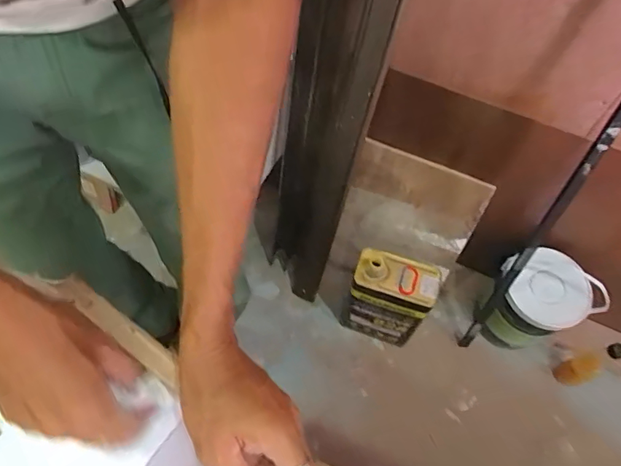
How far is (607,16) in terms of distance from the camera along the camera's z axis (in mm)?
673

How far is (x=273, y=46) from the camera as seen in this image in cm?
26.8

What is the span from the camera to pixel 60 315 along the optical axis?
11.75 inches

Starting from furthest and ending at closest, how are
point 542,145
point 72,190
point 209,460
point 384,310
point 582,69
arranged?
point 384,310
point 542,145
point 582,69
point 72,190
point 209,460

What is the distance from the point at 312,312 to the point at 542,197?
59.9 cm

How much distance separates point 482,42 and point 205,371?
0.688 meters

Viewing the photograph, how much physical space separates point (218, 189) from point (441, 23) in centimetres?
60.9

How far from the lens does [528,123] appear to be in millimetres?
912

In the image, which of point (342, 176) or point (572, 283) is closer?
point (342, 176)

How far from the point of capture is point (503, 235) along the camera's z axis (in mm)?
1054

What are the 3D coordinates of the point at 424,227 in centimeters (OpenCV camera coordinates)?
(27.5, -1.4, 112.6)

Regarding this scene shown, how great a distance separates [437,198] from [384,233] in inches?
6.49

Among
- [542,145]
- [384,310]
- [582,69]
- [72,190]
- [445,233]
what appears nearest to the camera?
[72,190]

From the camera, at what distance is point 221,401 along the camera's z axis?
1.043 ft

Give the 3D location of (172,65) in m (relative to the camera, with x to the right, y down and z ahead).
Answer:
(-0.084, -0.103, 0.283)

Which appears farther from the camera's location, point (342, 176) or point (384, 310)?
point (384, 310)

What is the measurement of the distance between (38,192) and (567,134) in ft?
2.762

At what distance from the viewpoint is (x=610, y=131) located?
2.305ft

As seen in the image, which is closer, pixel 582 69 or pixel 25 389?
pixel 25 389

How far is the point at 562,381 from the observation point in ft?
3.860

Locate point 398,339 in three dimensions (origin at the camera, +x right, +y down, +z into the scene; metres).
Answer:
(0.211, 0.254, 1.107)

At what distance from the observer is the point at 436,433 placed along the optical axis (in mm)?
1031

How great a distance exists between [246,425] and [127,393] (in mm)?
94
